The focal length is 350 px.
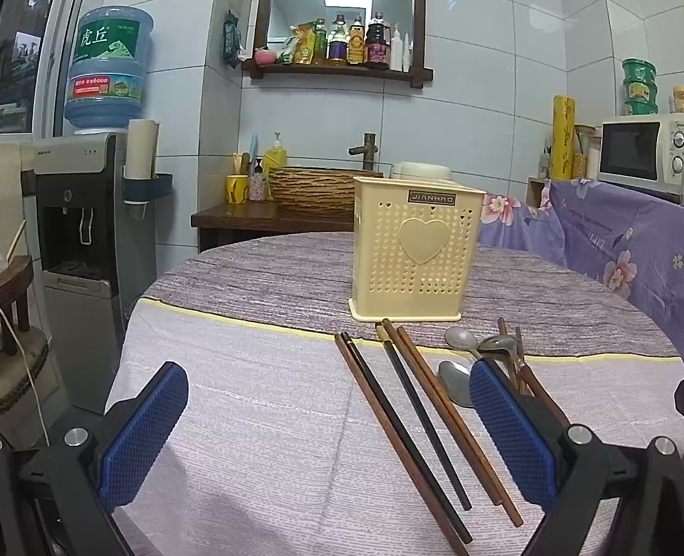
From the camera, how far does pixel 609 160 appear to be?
931 mm

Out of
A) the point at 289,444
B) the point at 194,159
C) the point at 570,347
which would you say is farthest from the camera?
the point at 194,159

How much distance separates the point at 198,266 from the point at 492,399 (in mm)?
512

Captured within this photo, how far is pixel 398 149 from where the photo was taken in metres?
1.369

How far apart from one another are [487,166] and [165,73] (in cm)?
131.4

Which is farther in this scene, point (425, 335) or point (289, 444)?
point (425, 335)

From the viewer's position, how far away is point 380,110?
4.326 feet

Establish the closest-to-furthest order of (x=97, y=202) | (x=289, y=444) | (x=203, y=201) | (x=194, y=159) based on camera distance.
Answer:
1. (x=289, y=444)
2. (x=97, y=202)
3. (x=194, y=159)
4. (x=203, y=201)

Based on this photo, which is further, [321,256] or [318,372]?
[321,256]

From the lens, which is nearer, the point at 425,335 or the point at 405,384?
the point at 405,384

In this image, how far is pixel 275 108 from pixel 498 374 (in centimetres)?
145.6

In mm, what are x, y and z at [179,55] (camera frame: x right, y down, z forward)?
(-522, -715, 883)

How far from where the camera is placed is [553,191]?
46.20 inches

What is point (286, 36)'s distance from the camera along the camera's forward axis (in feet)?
4.025

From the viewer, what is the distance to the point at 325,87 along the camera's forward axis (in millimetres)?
1288

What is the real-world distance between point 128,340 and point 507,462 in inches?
13.39

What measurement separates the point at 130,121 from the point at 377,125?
3.106 feet

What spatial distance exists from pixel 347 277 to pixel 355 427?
320mm

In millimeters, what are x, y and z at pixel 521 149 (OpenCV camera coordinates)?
(807, -563, 1351)

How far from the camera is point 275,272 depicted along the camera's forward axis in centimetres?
53.0

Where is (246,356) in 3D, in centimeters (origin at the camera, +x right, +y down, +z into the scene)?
(-8.6, 7.2, 30.5)

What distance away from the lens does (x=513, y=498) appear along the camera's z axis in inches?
6.47

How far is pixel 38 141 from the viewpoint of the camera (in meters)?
0.697
